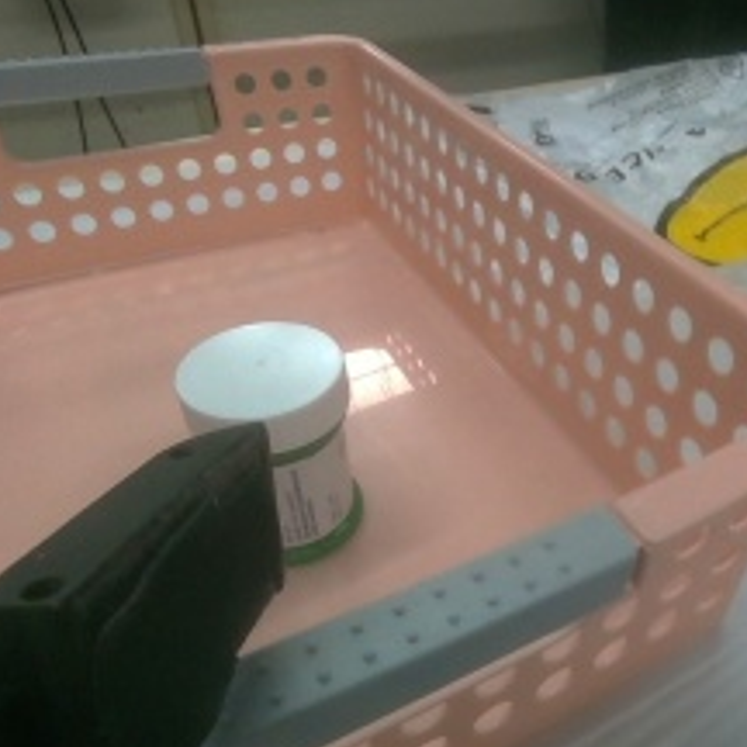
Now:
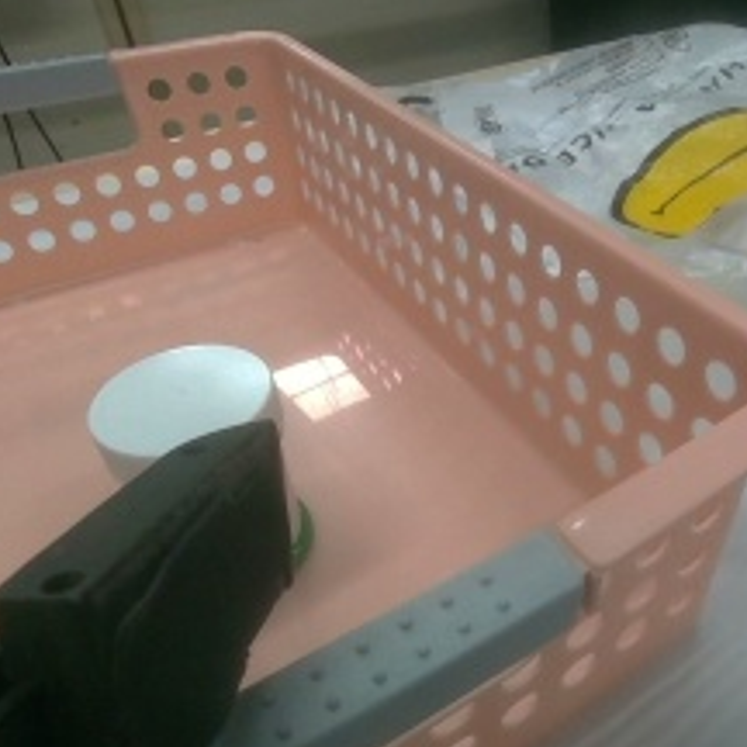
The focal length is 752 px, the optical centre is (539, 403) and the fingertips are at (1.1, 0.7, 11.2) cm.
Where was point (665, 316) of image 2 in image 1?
[716, 327]
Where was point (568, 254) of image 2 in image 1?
[627, 262]
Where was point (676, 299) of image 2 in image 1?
[728, 311]
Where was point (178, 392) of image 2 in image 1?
[257, 363]
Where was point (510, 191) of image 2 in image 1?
[574, 201]
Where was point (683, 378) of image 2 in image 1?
[728, 386]
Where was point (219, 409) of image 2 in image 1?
[297, 381]
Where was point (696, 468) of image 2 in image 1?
[741, 465]
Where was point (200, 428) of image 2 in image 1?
[275, 398]
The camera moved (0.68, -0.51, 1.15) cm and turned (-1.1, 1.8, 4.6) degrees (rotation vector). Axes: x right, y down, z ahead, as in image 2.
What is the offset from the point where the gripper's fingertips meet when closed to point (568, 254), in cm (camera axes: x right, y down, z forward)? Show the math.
Match in image 1: (627, 262)
Lens distortion: small
With the camera's turn undone = (627, 262) rotated by (1.1, -1.8, -4.6) degrees = (591, 242)
Shift in x = 591 - 568 = 23 px
Pixels from centre = 591 - 539 = 52 px
Depth = (focal length × move right - pixels from centre × move ahead) / shift = (752 × 0.68 - 52 × 1.15) / 23 = (511.36 - 59.8) / 23 = 451.56 / 23 = 19.6 cm
Right of the camera = (x - centre x) × depth / focal length = (568 - 539) × 19.6 / 752 = 0.8 cm
Down from the camera = (y - centre y) × depth / focal length = (254 - 403) × 19.6 / 752 = -3.9 cm
Offset = (right, down, depth) - fingertips = (0.8, -3.9, 19.6) - (1.1, 0.7, 11.2) = (-0.3, -4.6, 8.4) cm
Is that point where the fingertips would close? no
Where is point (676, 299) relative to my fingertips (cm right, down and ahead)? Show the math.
Match in image 1: (728, 311)
Lens distortion: small, but the shift is too small to rely on once the turn is undone
Estimated depth ≈ 16.0 cm
Right of the camera = (x - centre x) × depth / focal length = (676 - 539) × 16.0 / 752 = 2.9 cm
Down from the camera = (y - centre y) × depth / focal length = (299 - 403) × 16.0 / 752 = -2.2 cm
Offset = (right, down, depth) - fingertips = (2.9, -2.2, 16.0) - (1.1, 0.7, 11.2) = (1.8, -2.9, 4.8) cm
Is that point where the fingertips would close? no
